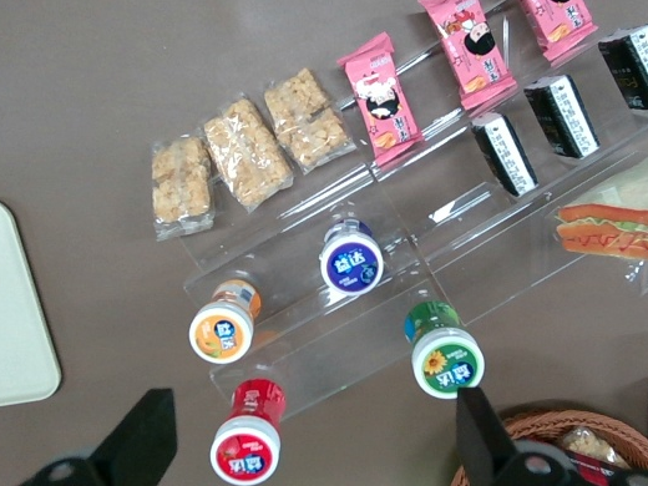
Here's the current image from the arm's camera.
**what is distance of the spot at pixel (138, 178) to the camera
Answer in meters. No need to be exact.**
0.58 meters

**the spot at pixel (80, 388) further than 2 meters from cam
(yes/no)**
no

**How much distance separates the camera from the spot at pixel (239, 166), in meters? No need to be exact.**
0.53 meters

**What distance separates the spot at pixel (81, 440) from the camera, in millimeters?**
663 millimeters

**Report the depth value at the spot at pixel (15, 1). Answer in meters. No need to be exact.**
0.53 meters

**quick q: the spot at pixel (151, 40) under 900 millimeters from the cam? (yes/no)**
yes

